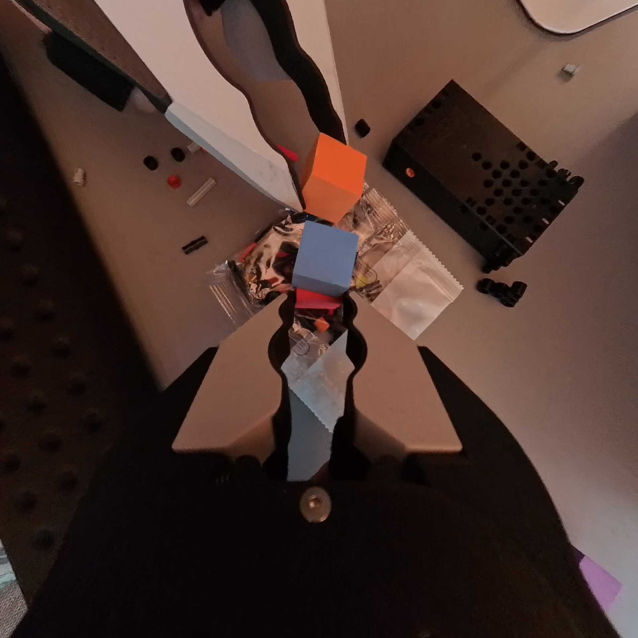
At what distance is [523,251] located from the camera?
159 millimetres

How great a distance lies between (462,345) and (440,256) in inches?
2.40

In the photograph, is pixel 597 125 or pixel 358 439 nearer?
pixel 358 439

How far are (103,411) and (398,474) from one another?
16.0 cm

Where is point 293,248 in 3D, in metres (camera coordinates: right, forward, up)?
(-0.016, 0.167, 0.044)

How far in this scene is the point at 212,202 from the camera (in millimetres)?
178

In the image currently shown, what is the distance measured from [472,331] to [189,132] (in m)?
0.185

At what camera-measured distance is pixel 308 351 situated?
0.163 meters

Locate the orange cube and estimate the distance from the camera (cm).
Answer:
(333, 176), 12.2 cm

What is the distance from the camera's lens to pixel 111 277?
6.69 inches

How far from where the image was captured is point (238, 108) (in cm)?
9.7

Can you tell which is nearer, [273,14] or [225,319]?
[273,14]

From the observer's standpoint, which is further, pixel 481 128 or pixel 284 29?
pixel 481 128

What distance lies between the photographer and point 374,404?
2.88 inches

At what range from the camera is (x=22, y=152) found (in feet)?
0.519

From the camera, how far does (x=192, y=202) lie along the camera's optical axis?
0.174 metres

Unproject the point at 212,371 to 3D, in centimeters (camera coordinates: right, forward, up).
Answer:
(-3.3, 8.3, -1.6)

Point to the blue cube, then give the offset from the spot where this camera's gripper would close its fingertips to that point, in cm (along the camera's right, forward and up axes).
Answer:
(324, 255), offset (0.2, -3.4, 1.3)

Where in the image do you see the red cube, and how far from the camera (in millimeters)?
[315, 300], 137 millimeters

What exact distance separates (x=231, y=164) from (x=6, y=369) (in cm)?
16.3
